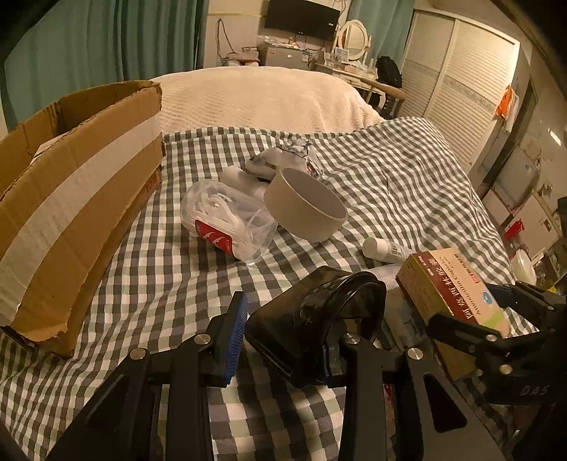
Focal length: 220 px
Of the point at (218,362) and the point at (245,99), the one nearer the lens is the point at (218,362).
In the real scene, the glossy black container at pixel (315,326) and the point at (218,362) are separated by 4.1cm, point to point.
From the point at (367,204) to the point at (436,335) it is 18.9cm.
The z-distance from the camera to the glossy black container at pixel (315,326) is 8.4cm.
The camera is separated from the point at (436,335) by 10.0cm.
